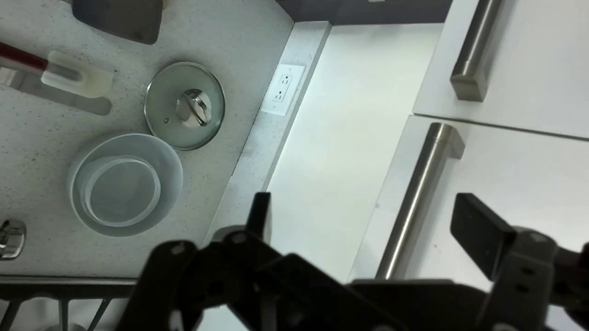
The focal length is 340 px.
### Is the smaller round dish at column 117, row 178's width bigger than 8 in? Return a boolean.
False

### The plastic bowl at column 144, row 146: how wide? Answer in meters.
0.183 m

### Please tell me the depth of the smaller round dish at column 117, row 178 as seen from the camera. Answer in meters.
0.551 m

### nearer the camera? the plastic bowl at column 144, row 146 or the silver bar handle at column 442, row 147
The silver bar handle

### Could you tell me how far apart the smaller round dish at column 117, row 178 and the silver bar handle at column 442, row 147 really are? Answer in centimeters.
51.4 cm

